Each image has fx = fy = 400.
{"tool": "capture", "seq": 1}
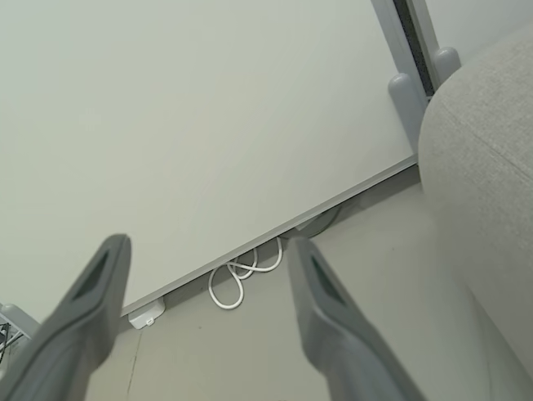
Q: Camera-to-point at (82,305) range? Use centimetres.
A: 7.6
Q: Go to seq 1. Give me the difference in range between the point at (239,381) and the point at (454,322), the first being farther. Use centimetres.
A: 9.4
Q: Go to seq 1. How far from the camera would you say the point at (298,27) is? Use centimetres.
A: 66.4
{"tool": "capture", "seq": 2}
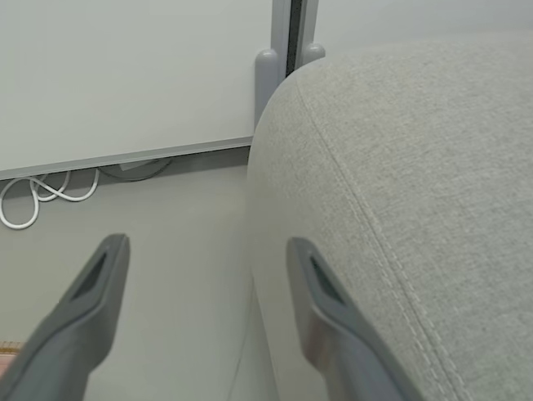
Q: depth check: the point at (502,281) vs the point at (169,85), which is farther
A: point at (169,85)
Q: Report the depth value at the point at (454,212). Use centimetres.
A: 22.2
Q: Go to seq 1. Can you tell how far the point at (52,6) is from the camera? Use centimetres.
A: 58.3
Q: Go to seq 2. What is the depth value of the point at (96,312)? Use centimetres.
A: 7.5
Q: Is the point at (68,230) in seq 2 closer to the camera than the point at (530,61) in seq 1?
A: No.
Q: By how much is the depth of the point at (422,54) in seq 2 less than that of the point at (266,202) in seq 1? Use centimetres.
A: 45.4
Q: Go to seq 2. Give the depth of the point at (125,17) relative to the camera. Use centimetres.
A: 58.7
